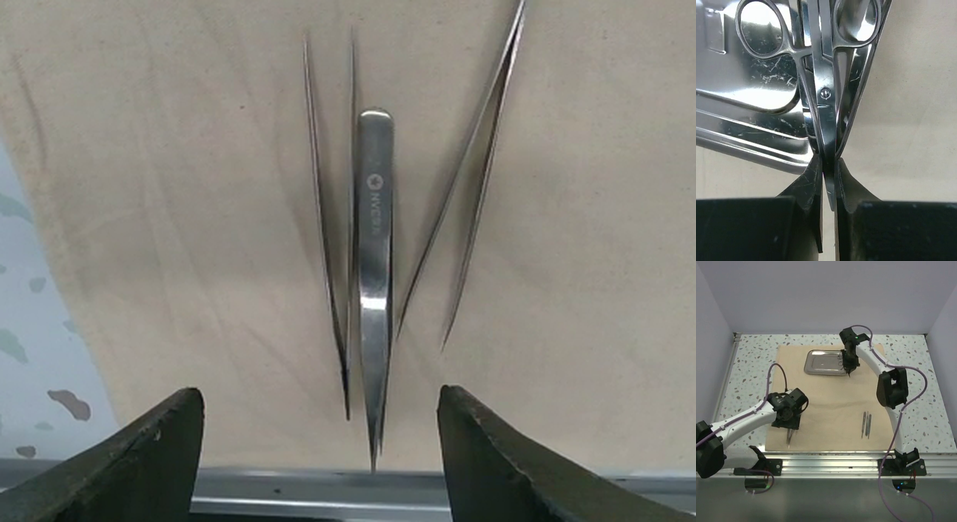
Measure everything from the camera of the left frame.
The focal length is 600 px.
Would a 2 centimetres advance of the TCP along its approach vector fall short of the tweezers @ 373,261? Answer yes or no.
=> yes
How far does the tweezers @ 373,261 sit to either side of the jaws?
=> Something like 1.4 centimetres to the right.
